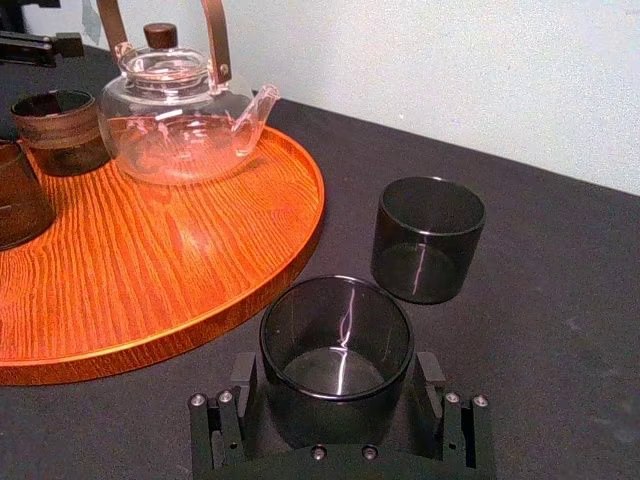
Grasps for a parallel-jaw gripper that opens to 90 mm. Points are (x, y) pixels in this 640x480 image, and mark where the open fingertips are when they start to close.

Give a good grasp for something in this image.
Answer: [[360, 224], [490, 253]]

